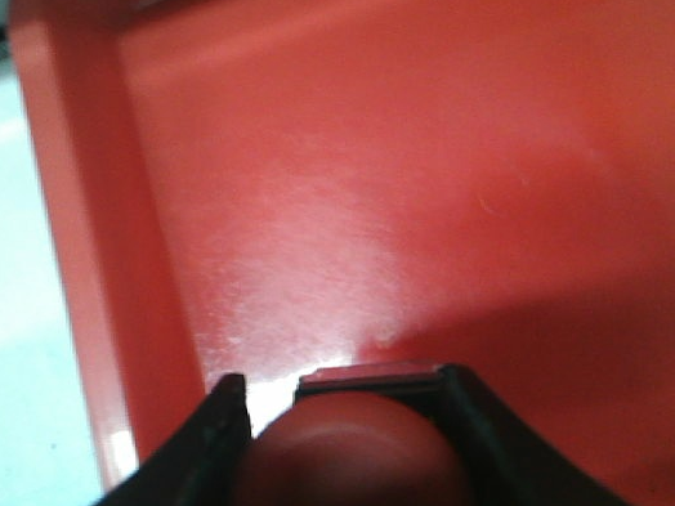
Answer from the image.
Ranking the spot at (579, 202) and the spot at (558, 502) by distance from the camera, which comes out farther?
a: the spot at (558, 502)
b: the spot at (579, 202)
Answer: b
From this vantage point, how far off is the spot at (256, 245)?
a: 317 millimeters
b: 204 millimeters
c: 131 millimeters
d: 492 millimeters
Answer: b
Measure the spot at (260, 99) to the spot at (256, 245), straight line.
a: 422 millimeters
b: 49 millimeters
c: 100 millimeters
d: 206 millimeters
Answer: b
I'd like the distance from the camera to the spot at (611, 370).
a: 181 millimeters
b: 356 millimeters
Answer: a
